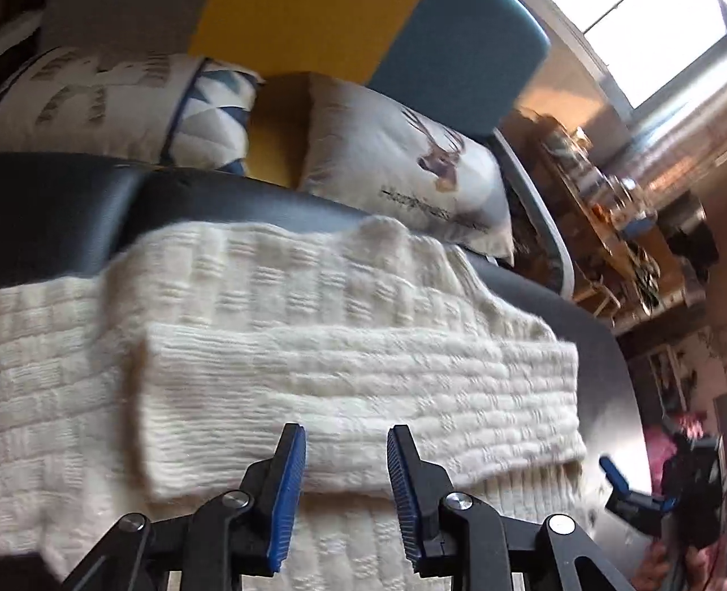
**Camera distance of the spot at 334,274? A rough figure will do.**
Its depth is about 23 cm.

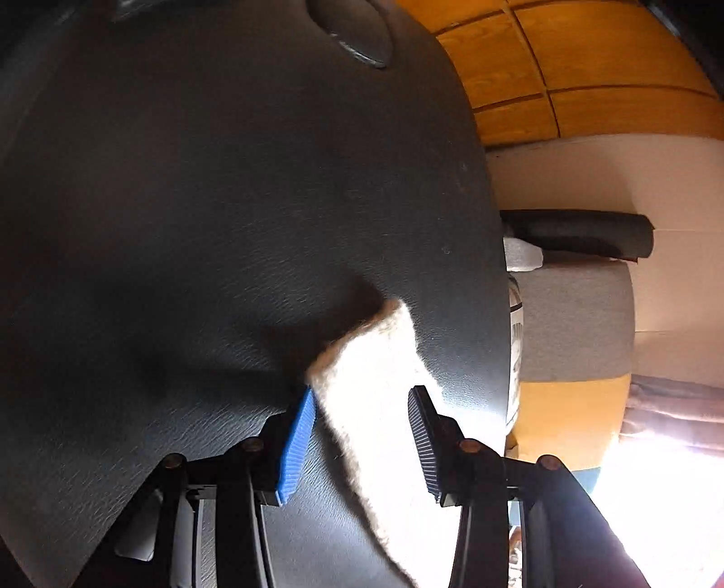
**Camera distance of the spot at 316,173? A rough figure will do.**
Its depth is about 14 cm.

